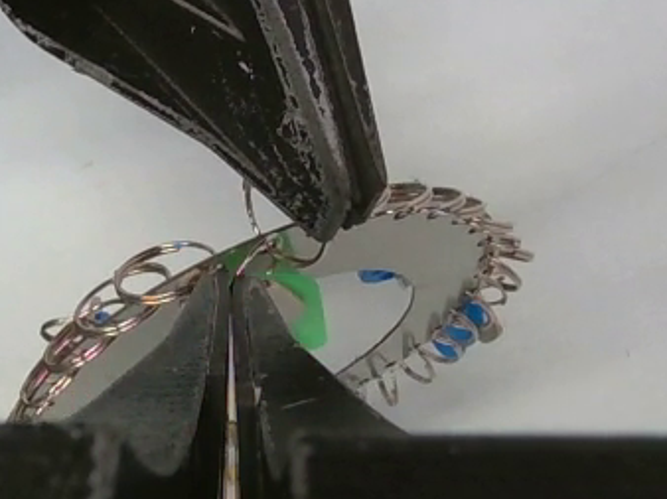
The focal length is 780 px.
Prompt: Is the spot at pixel column 336, row 409 out past 30 millimeters from the camera? True or false?
Response: true

Prompt: distance camera the spot at pixel column 559, row 336
(in mm) Leave out the unit.
Response: 366

Prompt: From the camera's viewpoint, is the spot at pixel column 145, row 405 closer in than the spot at pixel column 107, row 217? True or false?
Response: true

Prompt: Checking: how far is the spot at pixel column 285, row 30 from my camera right now? (in mm) Leave out the unit.
Response: 120

